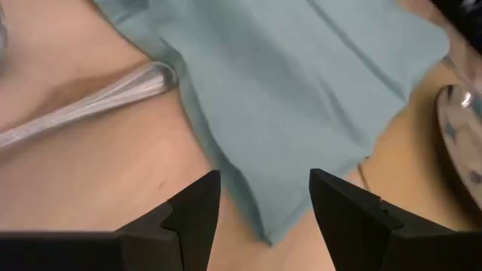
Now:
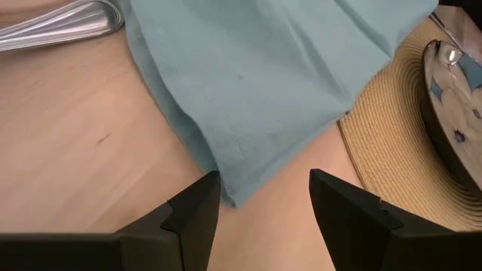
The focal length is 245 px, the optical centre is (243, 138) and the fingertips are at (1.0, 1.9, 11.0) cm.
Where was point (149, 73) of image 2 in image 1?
[198, 125]
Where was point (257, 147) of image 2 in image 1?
[289, 194]
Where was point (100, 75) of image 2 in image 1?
[160, 128]
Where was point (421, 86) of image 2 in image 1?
[435, 129]
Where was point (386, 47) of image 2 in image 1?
[401, 93]
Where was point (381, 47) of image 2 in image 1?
[397, 93]
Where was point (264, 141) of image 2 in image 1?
[294, 188]
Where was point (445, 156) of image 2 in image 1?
[461, 198]
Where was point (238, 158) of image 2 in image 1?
[274, 202]
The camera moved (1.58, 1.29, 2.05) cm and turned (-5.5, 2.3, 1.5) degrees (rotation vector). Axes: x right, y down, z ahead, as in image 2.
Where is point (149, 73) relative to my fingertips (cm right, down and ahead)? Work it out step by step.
Match in image 1: (198, 125)
Lens distortion: small
With the camera's turn undone = (198, 125) rotated by (5.5, -2.3, -1.5) degrees = (187, 102)
Shift in x = 187 - 149 = 38 px
Pixels from centre = 187 - 243 = -56 px
Depth = (focal length * move right - pixels from centre * move ahead) / shift = (245 * 1.58 - (-56) * 2.05) / 38 = (387.1 - (-114.8)) / 38 = 501.9 / 38 = 13.2 cm
Right of the camera = (x - centre x) * depth / focal length = (149 - 243) * 13.2 / 245 = -5.1 cm
Down from the camera = (y - centre y) * depth / focal length = (73 - 138) * 13.2 / 245 = -3.5 cm
From the fingertips = (right, down, depth) - fingertips = (-5.1, -3.5, 13.2) - (1.0, 1.9, 11.0) = (-6.1, -5.4, 2.2) cm
Between the fingers? no
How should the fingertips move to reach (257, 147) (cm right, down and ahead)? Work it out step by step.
Match in image 1: (289, 194)
Lens distortion: small
With the camera's turn undone = (289, 194) rotated by (5.5, -2.3, -1.5) degrees = (279, 168)
Shift in x = 279 - 257 = 22 px
Pixels from centre = 279 - 243 = 36 px
Depth = (focal length * move right - pixels from centre * move ahead) / shift = (245 * 1.58 - 36 * 2.05) / 22 = (387.1 - 73.8) / 22 = 313.3 / 22 = 14.2 cm
Right of the camera = (x - centre x) * depth / focal length = (257 - 243) * 14.2 / 245 = 0.8 cm
Down from the camera = (y - centre y) * depth / focal length = (147 - 138) * 14.2 / 245 = 0.5 cm
From the fingertips = (right, down, depth) - fingertips = (0.8, 0.5, 14.2) - (1.0, 1.9, 11.0) = (-0.2, -1.4, 3.2) cm
Between the fingers? no
